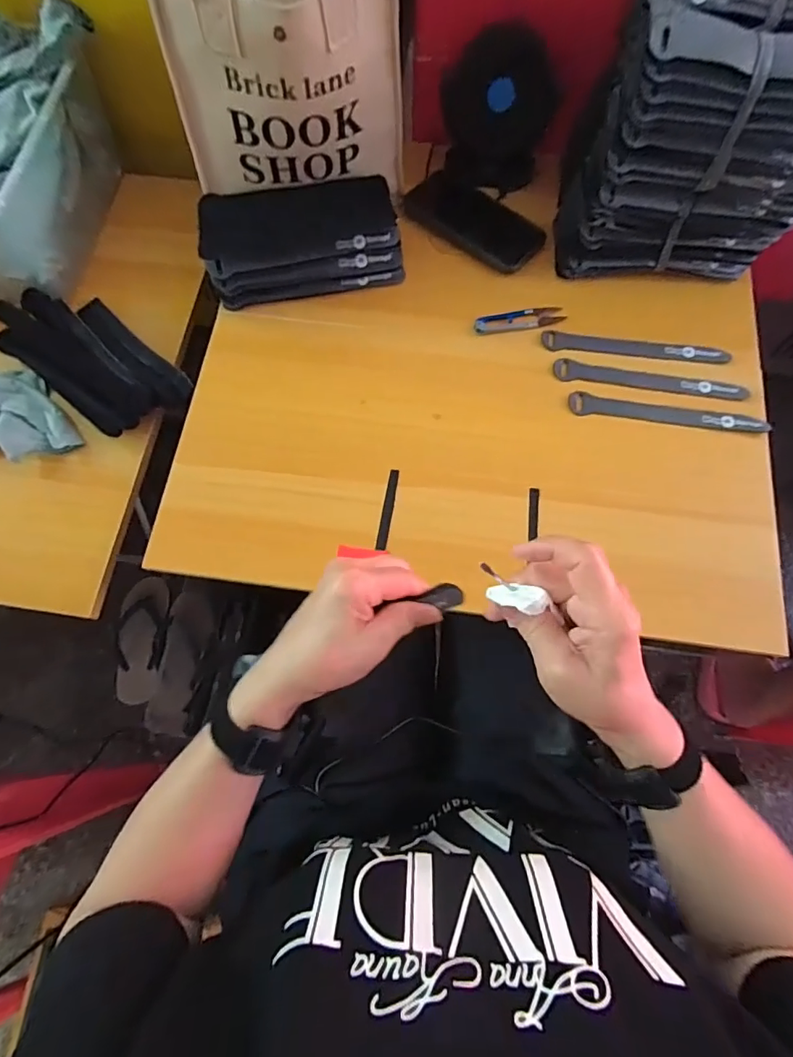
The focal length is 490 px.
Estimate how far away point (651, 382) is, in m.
0.517
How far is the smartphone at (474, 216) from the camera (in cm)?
58.3
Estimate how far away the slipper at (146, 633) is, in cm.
97.5
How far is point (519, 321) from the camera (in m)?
0.538
